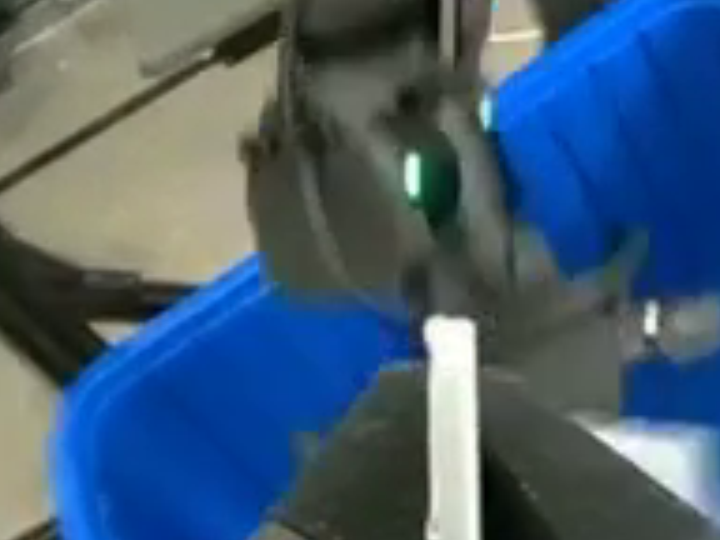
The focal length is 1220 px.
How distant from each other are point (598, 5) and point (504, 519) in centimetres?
64.5

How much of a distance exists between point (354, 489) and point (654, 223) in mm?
683

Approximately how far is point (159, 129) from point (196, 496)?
222.3 cm

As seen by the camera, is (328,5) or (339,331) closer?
(328,5)

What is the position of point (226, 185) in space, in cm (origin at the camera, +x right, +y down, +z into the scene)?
(-28.0, -17.9, 253.8)

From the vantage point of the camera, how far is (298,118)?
0.402m

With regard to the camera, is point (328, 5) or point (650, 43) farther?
point (650, 43)

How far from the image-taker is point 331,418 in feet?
2.396

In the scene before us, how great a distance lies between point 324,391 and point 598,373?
0.299m

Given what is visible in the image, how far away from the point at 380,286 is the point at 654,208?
1.201ft

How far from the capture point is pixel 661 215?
29.09 inches

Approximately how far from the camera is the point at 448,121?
0.423 metres

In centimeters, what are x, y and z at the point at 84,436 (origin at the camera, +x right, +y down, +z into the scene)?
(-14.8, 8.9, 65.3)

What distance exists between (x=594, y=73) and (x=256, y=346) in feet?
0.800

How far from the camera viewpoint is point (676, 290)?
76.3 centimetres

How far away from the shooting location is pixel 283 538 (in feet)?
0.240

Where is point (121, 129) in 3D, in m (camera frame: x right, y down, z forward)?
(-0.580, -0.344, 2.929)

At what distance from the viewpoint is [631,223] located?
73.4 centimetres

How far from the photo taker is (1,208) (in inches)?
116.87

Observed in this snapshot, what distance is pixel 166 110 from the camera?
287.9 cm
